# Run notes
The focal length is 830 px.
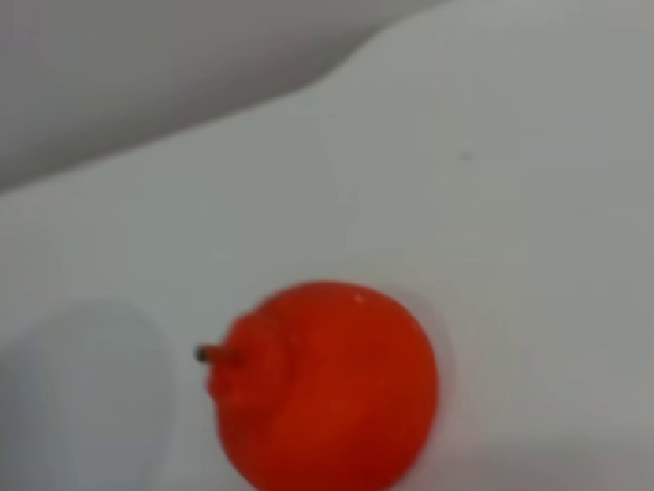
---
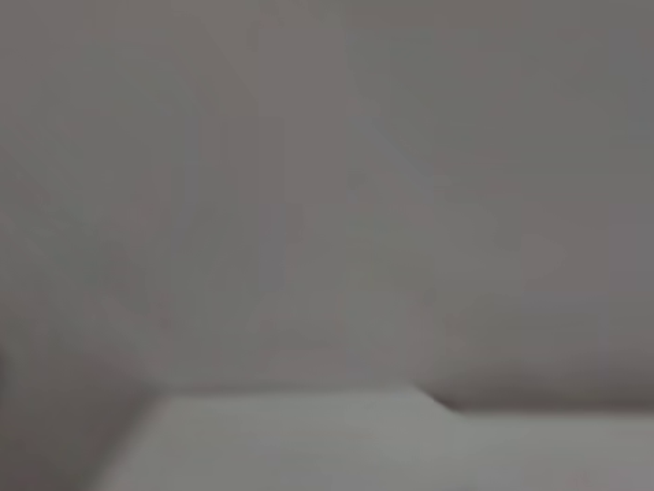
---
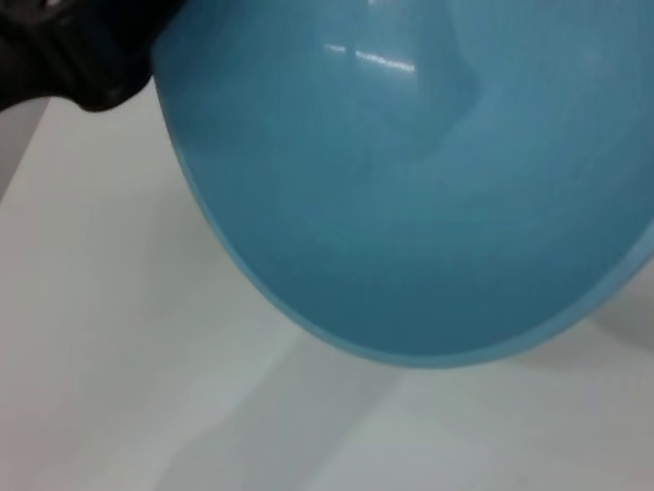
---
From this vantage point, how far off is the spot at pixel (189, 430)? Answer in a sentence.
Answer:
The camera depth at the spot at pixel (189, 430) is 445 millimetres.
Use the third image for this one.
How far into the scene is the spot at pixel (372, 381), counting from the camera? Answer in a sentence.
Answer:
Looking through the camera, the spot at pixel (372, 381) is about 374 millimetres away.
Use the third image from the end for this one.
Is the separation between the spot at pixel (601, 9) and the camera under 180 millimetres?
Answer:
No.
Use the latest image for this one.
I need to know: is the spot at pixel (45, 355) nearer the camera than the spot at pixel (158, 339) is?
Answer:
No.
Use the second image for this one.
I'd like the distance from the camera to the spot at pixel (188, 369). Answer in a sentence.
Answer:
The spot at pixel (188, 369) is at a depth of 777 millimetres.
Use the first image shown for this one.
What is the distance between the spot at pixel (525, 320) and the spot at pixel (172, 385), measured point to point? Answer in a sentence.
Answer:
distance from the spot at pixel (525, 320) to the spot at pixel (172, 385) is roughly 169 millimetres
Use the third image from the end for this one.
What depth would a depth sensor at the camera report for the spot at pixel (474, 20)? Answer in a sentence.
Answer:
Measured from the camera, the spot at pixel (474, 20) is 391 millimetres away.
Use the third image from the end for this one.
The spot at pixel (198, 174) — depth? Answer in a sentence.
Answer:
The spot at pixel (198, 174) has a depth from the camera of 436 millimetres.
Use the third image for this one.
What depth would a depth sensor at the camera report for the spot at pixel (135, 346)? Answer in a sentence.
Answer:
The estimated depth of the spot at pixel (135, 346) from the camera is 511 millimetres.
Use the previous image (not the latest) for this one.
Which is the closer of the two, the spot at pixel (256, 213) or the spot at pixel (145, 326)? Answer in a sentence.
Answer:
Measured from the camera, the closer of the spot at pixel (256, 213) and the spot at pixel (145, 326) is the spot at pixel (256, 213).
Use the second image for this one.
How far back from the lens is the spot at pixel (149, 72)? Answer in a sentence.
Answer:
Relative to the camera, the spot at pixel (149, 72) sits at a depth of 523 millimetres.
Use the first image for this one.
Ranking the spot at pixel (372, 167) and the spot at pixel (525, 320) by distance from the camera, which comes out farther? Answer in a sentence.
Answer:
Depth comparison of the spot at pixel (372, 167) and the spot at pixel (525, 320): the farther is the spot at pixel (372, 167).
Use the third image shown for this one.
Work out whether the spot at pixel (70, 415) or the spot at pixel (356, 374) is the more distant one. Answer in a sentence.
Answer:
Comparing the spot at pixel (356, 374) and the spot at pixel (70, 415), the more distant object is the spot at pixel (70, 415).
